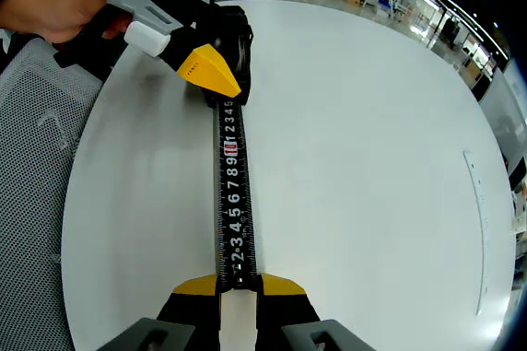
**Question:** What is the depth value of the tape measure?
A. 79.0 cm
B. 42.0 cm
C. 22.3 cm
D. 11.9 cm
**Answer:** D

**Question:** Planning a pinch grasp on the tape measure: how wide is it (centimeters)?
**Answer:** 2.1 cm

